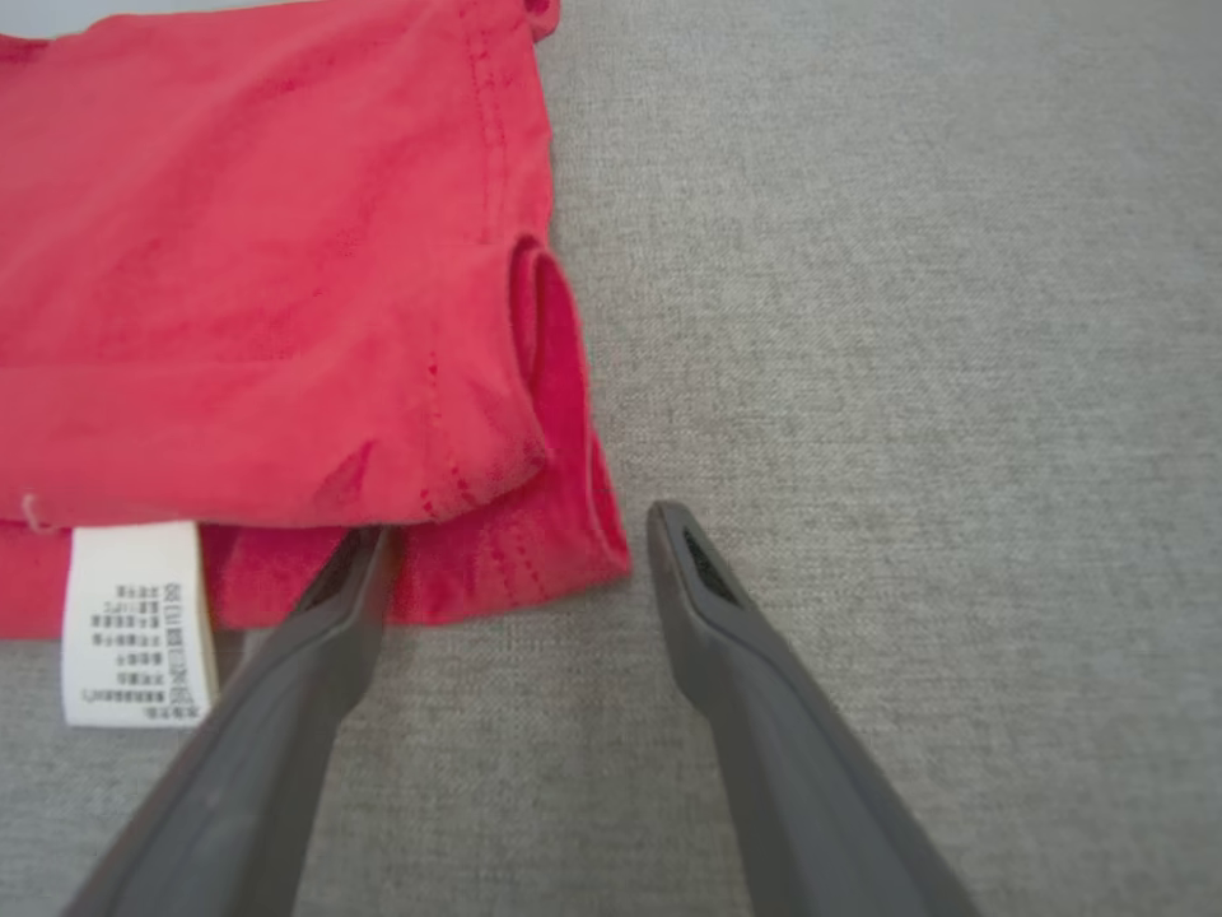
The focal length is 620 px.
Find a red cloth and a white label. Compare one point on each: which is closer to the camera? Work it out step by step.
Red cloth: pixel (145, 275), depth ~ 14.6 cm
White label: pixel (140, 664), depth ~ 9.5 cm
Compare the depths: 9.5 < 14.6
Answer: white label
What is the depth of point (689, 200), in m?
0.146
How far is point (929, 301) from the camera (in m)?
0.125
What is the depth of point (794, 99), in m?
0.164
